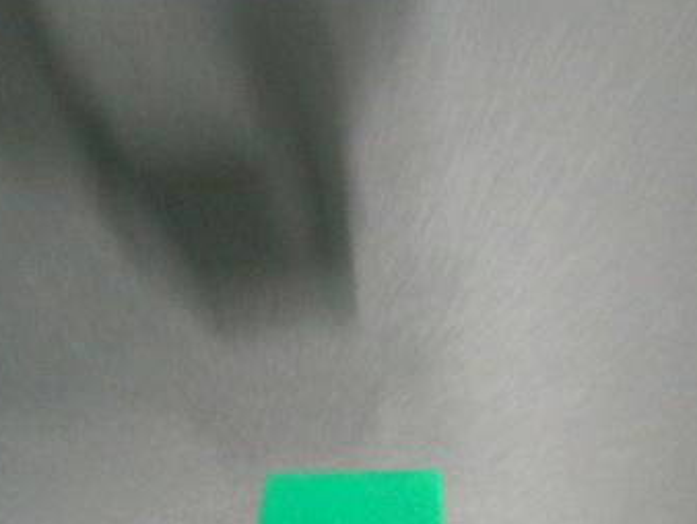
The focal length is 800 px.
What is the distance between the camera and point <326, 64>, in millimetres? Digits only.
165

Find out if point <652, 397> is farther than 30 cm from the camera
no

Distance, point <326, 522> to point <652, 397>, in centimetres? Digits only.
12.3

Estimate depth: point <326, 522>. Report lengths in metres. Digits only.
0.150

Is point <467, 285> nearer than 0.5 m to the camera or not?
yes

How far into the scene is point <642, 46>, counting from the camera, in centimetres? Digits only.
16.5

